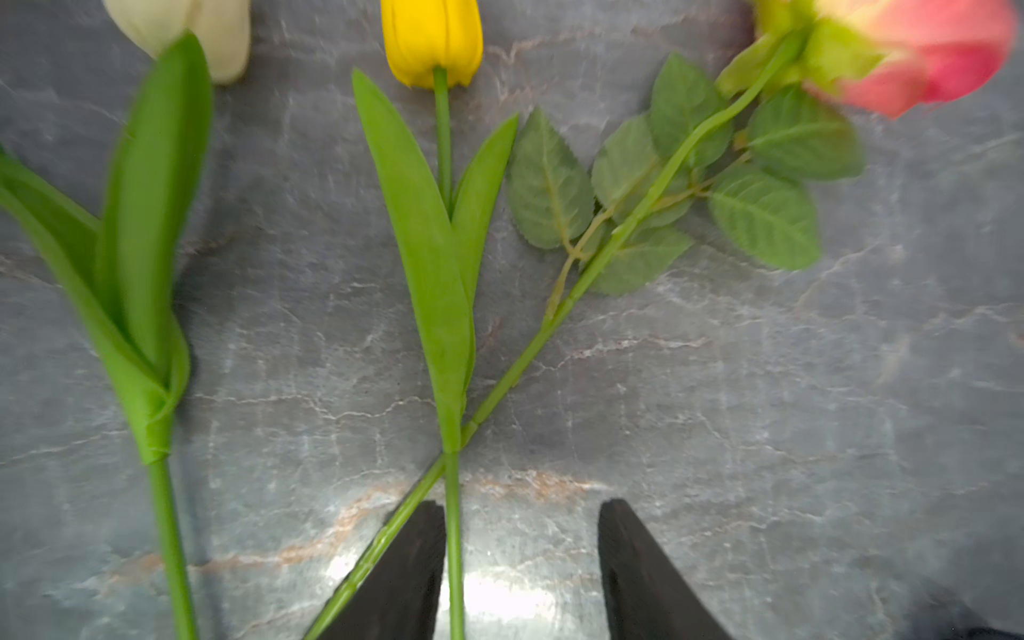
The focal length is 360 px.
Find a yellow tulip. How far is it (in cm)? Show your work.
Position in the image: (432, 30)
Edges: (385, 44), (482, 44)
Span in pixels = 482 - 385 = 97 px
Actual span ≈ 3.2 cm
Depth = focal length · actual span / span in pixels = 360 · 3.2 / 97 = 11.9 cm
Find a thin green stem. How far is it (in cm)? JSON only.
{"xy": [176, 569], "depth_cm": 11.9}
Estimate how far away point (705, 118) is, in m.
0.146
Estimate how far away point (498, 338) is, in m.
0.141
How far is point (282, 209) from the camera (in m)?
0.133
